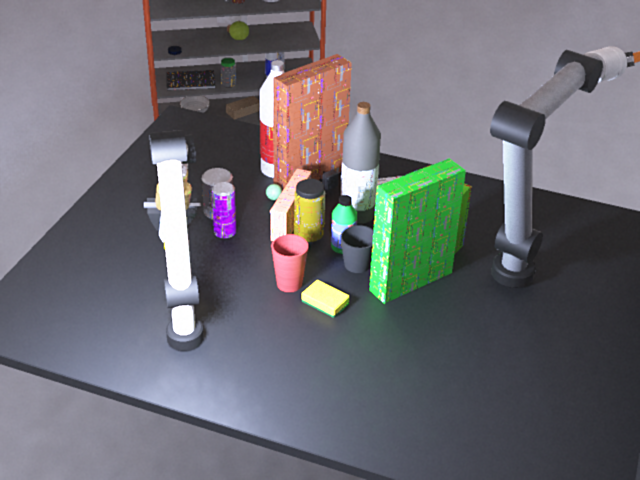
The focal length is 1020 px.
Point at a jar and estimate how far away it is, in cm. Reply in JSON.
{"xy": [309, 209], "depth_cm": 237.5}
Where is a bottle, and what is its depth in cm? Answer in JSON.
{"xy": [361, 163], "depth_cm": 239.4}
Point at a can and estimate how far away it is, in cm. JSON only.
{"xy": [224, 209], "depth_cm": 238.8}
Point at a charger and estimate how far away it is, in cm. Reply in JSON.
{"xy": [330, 179], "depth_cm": 259.0}
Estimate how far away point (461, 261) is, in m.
2.40
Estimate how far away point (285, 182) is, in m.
2.56
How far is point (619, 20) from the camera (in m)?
5.04
